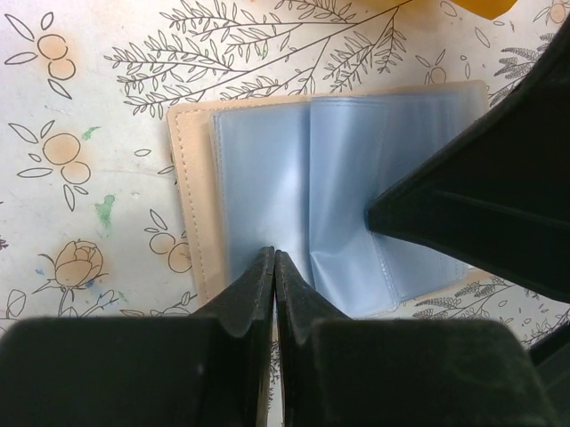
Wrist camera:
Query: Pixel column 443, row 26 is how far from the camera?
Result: 17.2 cm.
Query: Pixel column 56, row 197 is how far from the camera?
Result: 13.0 cm.
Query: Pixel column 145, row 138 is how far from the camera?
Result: 13.7 cm.
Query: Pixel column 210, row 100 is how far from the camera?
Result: 14.3 cm.
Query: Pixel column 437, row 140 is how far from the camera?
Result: 17.0 cm.
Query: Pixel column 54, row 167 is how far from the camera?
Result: 12.9 cm.
